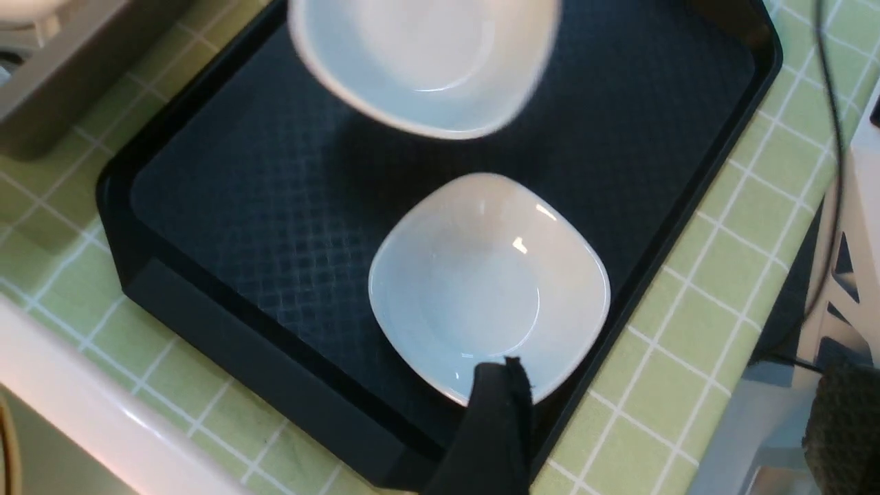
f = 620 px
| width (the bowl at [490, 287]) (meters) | 0.131 |
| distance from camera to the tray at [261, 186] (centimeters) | 38.7 |
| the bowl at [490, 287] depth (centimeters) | 37.4 |
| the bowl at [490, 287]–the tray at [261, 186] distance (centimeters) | 15.5 |
